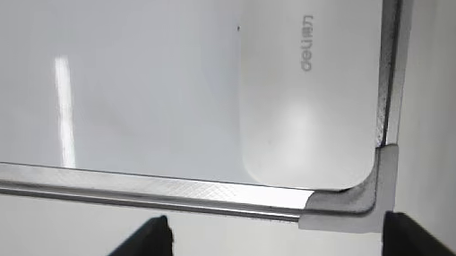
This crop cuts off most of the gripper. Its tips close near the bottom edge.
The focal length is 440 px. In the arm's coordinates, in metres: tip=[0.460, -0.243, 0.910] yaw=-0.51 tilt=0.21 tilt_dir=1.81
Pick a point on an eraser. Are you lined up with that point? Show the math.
Eraser: at (308, 88)
Where the gripper would land: (297, 158)
Gap right in the image ~ 0.005 m
Gap up in the image ~ 0.032 m
Image right, in the arm's axes = (cos(yaw), sin(yaw)) = (cos(-0.51), sin(-0.51)) = (0.873, -0.488)
Image up, in the arm's axes = (-sin(yaw), cos(yaw)) = (0.488, 0.873)
Move = gap right * image right + gap up * image up = 0.005 * (0.873, -0.488) + 0.032 * (0.488, 0.873) = (0.020, 0.025) m
Goal = tip + move = (0.460, -0.243) + (0.020, 0.025) = (0.480, -0.218) m
Length of the move = sqrt(0.020**2 + 0.025**2) = 0.032 m
Lined up (within 0.02 m)? 0.032 >= 0.02, so no
